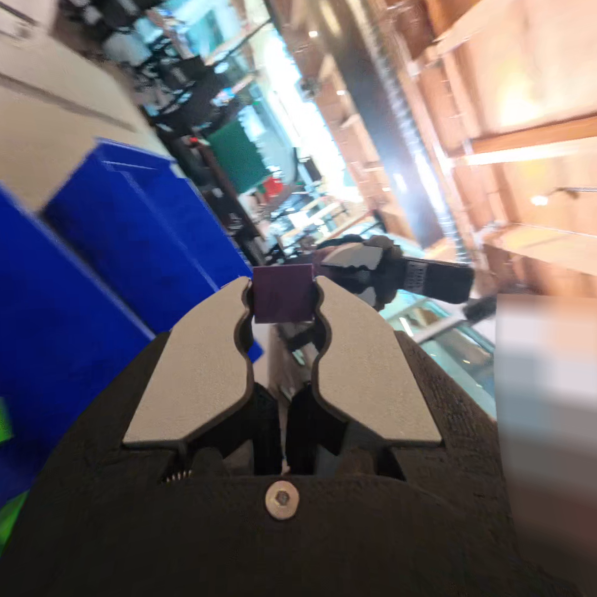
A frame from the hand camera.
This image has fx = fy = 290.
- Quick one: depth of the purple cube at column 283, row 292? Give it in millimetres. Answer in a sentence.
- From where the picture was taken, the purple cube at column 283, row 292 is about 124 millimetres away.
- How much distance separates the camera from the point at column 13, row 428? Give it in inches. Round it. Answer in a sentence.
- In this image, the depth of the point at column 13, row 428 is roughly 7 inches.
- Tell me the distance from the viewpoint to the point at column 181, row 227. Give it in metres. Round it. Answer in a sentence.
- From where the picture was taken, the point at column 181, row 227 is about 0.48 metres away.
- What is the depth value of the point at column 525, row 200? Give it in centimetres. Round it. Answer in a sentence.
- The point at column 525, row 200 is at a depth of 367 centimetres.
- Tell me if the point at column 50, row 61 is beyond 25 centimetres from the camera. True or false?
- true
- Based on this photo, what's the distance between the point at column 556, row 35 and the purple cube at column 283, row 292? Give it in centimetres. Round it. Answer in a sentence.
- The vector from the point at column 556, row 35 to the purple cube at column 283, row 292 has a length of 373 centimetres.
